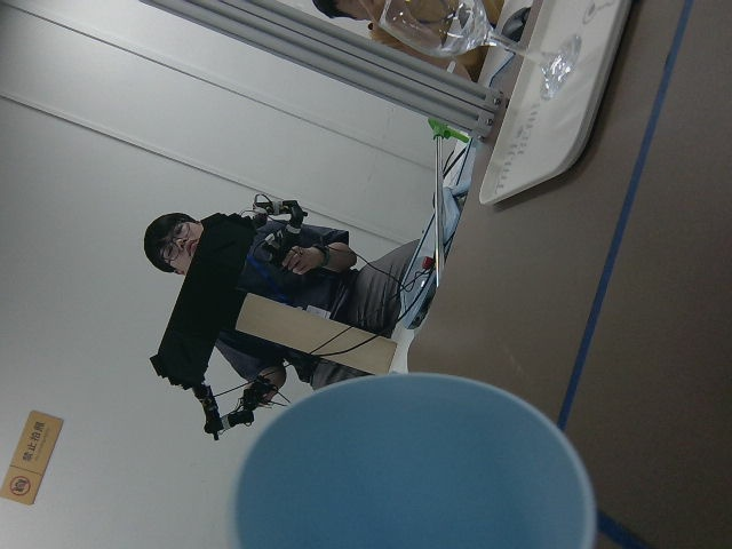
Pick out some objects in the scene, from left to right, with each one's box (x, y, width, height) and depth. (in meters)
1. aluminum profile beam: [141, 0, 359, 137], 0.722 m
2. clear wine glass: [375, 0, 206, 100], 0.520 m
3. white plastic tray: [479, 0, 151, 204], 0.547 m

